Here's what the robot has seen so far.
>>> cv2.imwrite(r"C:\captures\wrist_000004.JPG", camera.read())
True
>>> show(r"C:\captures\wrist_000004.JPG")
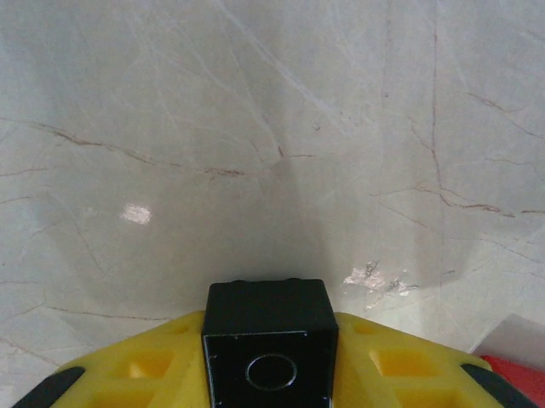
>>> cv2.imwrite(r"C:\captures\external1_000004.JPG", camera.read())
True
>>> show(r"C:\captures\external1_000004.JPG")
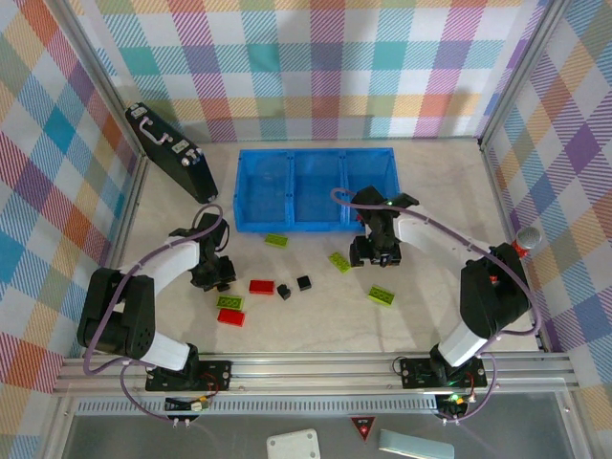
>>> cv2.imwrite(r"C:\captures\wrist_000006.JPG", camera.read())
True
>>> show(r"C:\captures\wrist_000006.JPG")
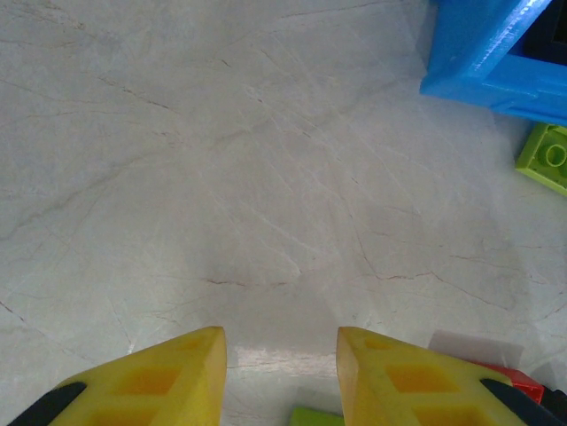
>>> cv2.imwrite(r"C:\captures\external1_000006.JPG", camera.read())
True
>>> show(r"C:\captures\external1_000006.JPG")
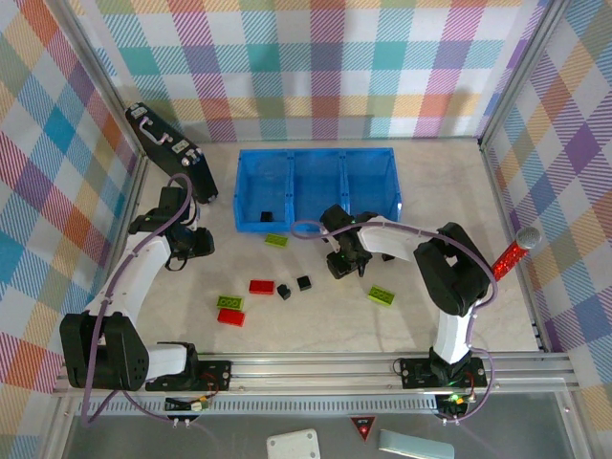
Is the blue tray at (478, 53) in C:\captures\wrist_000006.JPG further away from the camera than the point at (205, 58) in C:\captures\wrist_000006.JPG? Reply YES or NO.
NO
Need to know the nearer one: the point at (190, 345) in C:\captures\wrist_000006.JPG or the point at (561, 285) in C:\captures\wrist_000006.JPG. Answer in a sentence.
It looks like the point at (190, 345) in C:\captures\wrist_000006.JPG is nearer.
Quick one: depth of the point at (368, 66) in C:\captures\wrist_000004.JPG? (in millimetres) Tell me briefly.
Approximately 78 mm.
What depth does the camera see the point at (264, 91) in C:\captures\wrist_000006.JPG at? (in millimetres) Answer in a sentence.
I'd say 195 mm.
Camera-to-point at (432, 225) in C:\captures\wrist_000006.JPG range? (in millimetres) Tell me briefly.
About 212 mm from the camera.
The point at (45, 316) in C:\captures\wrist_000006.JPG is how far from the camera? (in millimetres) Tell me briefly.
195 mm or so.
